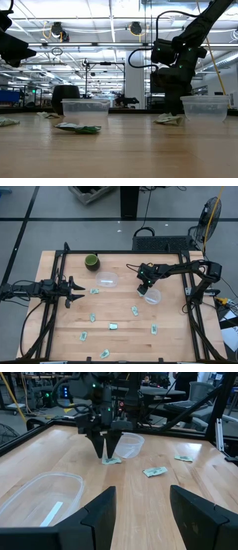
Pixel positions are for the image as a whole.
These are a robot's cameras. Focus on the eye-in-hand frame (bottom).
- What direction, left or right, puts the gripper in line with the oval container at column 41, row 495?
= left
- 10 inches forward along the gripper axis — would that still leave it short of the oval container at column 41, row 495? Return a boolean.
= false
